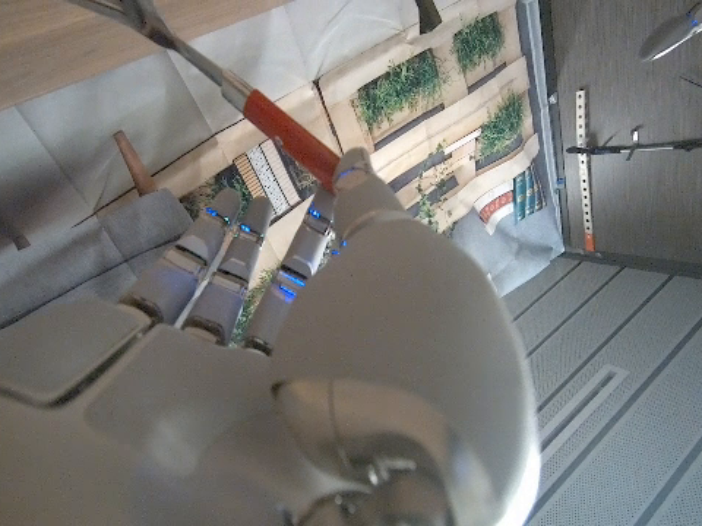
**Question:** How far apart, point to point, are the spot at (316, 27) and the spot at (24, 241)? Use mm. Answer in a sentence.
**Answer:** The real-world distance between the spot at (316, 27) and the spot at (24, 241) is approximately 629 millimetres.

**Question:** How far does the spot at (256, 292) lie from the point of view of this shot? Use mm. Answer in a sentence.
**Answer:** In camera coordinates, the spot at (256, 292) has a depth of 629 millimetres.

**Question:** What distance separates the spot at (316, 27) from the camera? Use mm. Answer in a sentence.
**Answer:** The distance from the camera to the spot at (316, 27) is 646 millimetres.

**Question:** From this vantage point, how far off is the spot at (236, 155)? Use mm. Answer in a sentence.
**Answer:** From the viewpoint of this photo, the spot at (236, 155) is 579 millimetres away.

**Question:** Measure how far the spot at (256, 292) and the spot at (312, 178) are from each other. Use mm. Answer in a sentence.
**Answer:** Going straight from the spot at (256, 292) to the spot at (312, 178) covers 249 millimetres.

**Question:** which is nearer, the spot at (603, 190) or the spot at (312, 178)
Answer in a sentence.
**Answer:** Out of the spot at (603, 190) and the spot at (312, 178), closest to the camera is the spot at (312, 178).

**Question:** Of the two, the spot at (598, 117) and the spot at (24, 241), which is closest to the camera? Answer in a sentence.
**Answer:** Of the spot at (598, 117) and the spot at (24, 241), the one in front from the camera's view is the spot at (24, 241).

**Question:** If I drew a straight line from the spot at (236, 155) to the spot at (603, 190), how long would it be? Use mm. Answer in a sentence.
**Answer:** distance from the spot at (236, 155) to the spot at (603, 190) is roughly 2230 millimetres

